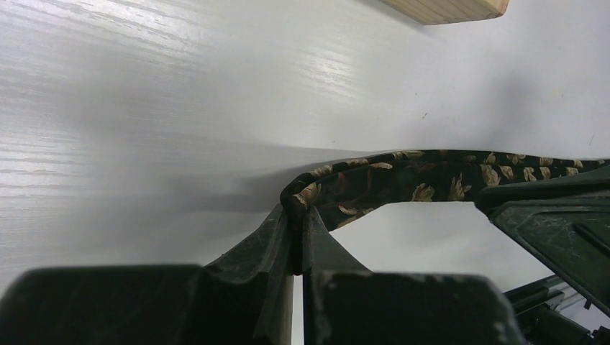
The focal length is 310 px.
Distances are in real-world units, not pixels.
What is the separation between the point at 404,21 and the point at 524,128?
0.653 ft

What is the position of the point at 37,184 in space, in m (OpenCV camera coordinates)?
(-0.102, 0.003, 0.116)

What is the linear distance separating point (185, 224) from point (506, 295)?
17.07 inches

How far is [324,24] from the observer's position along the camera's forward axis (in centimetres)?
15.8

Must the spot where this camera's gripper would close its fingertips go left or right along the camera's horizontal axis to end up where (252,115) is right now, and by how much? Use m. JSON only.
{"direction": "left", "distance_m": 0.023}

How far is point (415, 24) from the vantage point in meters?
0.190

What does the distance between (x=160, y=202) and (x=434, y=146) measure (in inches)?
7.51

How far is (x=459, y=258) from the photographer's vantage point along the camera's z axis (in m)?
0.310

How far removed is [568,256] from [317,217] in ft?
0.437

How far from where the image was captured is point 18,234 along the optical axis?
117 mm

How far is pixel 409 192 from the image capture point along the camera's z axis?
21.9cm

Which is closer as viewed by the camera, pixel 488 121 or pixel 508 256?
pixel 488 121

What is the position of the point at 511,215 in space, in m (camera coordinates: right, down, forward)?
(0.103, 0.020, 0.158)

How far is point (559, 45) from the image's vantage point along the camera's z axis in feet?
0.954

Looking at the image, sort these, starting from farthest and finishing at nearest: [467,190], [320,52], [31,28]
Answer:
[467,190], [320,52], [31,28]

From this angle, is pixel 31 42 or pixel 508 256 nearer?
pixel 31 42

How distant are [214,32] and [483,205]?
0.166 meters

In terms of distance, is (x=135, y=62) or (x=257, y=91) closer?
(x=135, y=62)

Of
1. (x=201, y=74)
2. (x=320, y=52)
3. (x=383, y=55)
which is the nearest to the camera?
(x=201, y=74)

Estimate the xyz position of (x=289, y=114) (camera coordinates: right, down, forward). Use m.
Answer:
(-0.010, -0.032, 0.163)

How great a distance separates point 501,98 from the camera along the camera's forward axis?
0.869 ft

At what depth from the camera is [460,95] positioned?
234 mm

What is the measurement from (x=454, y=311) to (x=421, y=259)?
26.2 centimetres

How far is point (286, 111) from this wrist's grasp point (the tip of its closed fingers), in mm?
52

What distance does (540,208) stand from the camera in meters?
0.154

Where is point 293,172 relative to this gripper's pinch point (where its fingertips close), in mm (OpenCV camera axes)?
(-4, -19, 26)

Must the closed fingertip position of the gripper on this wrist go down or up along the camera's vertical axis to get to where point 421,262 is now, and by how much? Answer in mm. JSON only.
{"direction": "down", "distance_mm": 60}
